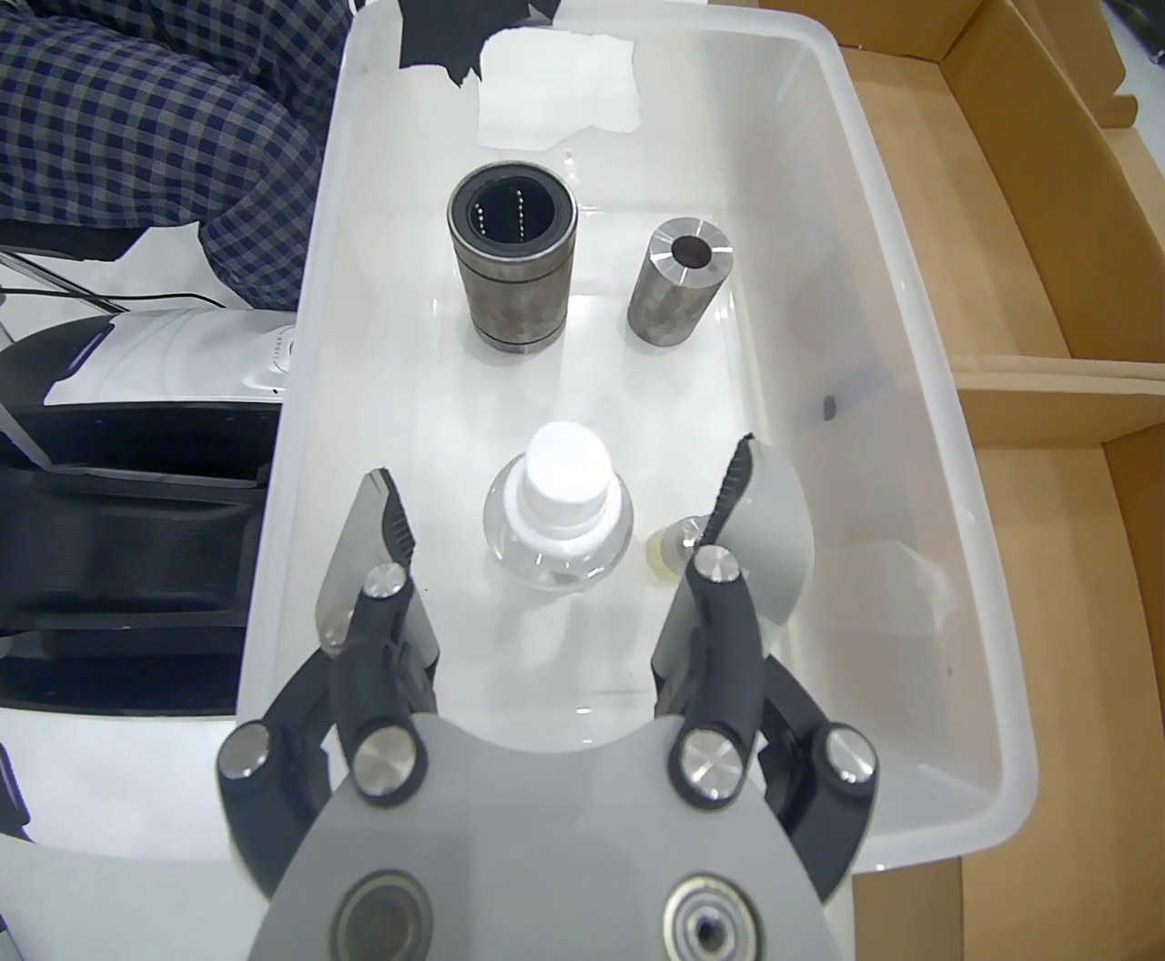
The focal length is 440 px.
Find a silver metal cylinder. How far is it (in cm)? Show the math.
Pixel: (681, 283)
Edges: (638, 336), (710, 223)
Size in the image = sqrt((710 - 638)^2 + (336 - 223)^2) = 134 px
True size: about 6.2 cm
Distance from the camera = focal length * true size / size in the image = 440 * 6.2 / 134 = 20.4 cm
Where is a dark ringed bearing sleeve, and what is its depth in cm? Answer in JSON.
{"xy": [511, 262], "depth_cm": 16.3}
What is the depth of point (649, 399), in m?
0.228
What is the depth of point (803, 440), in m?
0.186
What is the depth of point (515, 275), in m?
0.169
